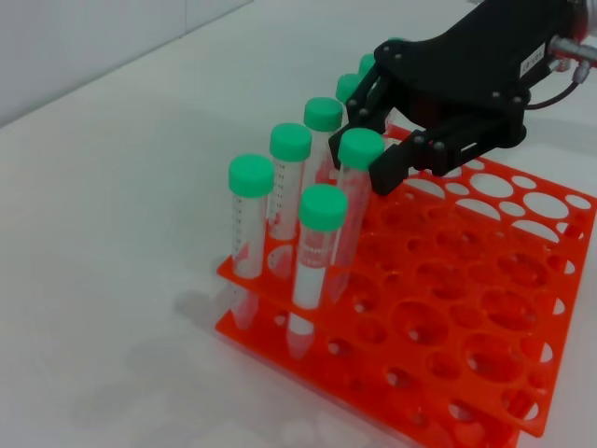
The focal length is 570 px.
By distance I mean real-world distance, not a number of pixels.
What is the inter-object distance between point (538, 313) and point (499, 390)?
0.067 meters

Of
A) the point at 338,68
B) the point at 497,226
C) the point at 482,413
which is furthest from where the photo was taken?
the point at 338,68

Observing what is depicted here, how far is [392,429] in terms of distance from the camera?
288 mm

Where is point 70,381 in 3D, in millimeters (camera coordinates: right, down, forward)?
(-111, 77, 286)

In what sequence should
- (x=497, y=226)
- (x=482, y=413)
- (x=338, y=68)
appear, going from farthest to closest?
1. (x=338, y=68)
2. (x=497, y=226)
3. (x=482, y=413)

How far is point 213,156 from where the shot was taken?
0.450m

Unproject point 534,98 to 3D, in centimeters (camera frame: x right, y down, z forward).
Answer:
(25.0, -13.2, 59.2)

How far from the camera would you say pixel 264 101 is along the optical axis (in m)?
0.525

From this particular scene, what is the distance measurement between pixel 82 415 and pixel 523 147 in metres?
0.424

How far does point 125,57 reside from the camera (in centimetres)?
54.5

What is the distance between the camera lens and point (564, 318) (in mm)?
294

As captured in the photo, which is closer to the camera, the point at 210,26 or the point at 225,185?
the point at 225,185

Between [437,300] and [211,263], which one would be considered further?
[211,263]

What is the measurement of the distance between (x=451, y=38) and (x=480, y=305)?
142 mm

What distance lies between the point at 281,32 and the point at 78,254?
0.400 m

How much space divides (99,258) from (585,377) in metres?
0.295

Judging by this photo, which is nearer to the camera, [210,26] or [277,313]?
[277,313]

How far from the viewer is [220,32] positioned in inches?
24.72

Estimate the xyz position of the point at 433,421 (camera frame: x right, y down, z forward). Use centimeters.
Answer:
(7.1, 9.8, 28.8)

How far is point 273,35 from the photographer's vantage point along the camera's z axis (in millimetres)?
641

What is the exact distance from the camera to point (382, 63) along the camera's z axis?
28.7 cm

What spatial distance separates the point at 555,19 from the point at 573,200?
0.192m

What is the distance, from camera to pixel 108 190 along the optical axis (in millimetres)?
402
